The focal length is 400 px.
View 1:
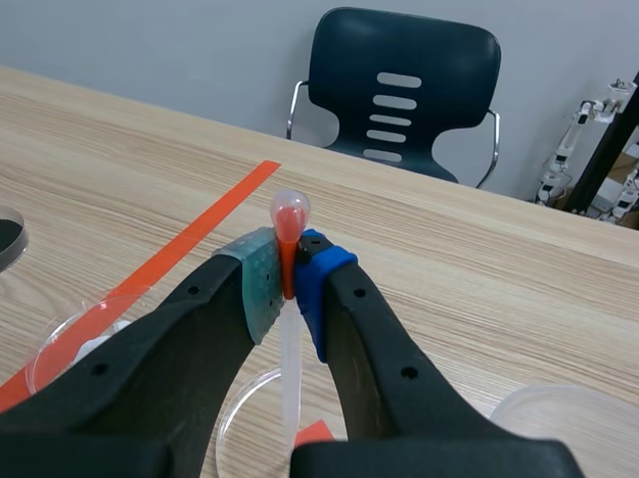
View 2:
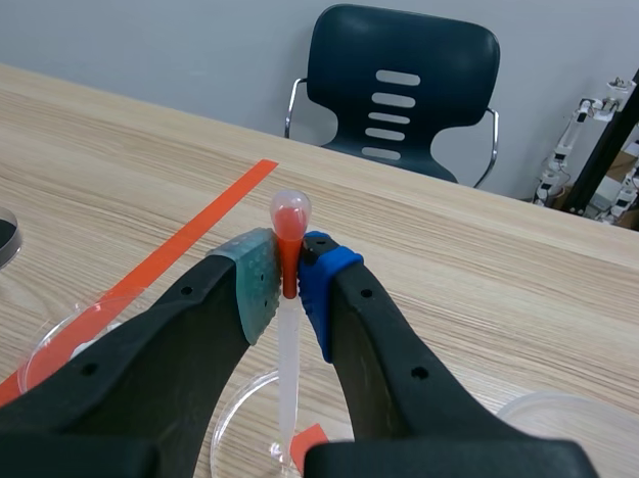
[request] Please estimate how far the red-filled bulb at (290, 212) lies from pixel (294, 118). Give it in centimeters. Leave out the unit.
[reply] 104.2
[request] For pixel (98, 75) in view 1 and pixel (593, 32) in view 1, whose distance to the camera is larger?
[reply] pixel (593, 32) in view 1
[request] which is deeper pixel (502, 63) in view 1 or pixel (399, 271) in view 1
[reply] pixel (502, 63) in view 1
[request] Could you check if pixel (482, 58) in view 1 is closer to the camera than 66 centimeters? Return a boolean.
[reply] False
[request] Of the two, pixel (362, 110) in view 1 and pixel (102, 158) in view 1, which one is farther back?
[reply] pixel (362, 110) in view 1
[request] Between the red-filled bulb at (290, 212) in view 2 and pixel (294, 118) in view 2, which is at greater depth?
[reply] pixel (294, 118) in view 2
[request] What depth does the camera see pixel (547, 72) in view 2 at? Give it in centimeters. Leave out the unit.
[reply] 119.8
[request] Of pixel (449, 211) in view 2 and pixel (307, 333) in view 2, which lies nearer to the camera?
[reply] pixel (307, 333) in view 2
